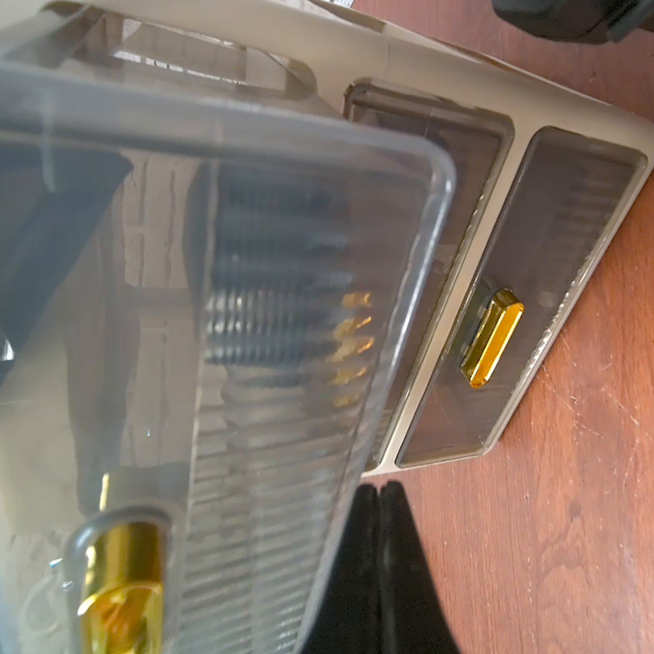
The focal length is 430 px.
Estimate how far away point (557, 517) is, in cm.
23.5
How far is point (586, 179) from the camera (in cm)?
17.7
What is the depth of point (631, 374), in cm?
20.0
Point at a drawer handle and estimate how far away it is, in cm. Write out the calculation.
Location: (504, 310)
Opposite edges: (469, 381), (512, 293)
Size in pixels = √((512 − 469)² + (381 − 293)²) = 98 px
True size ≈ 4.7 cm
Distance = focal length × true size / size in pixels = 430 × 4.7 / 98 = 20.6 cm
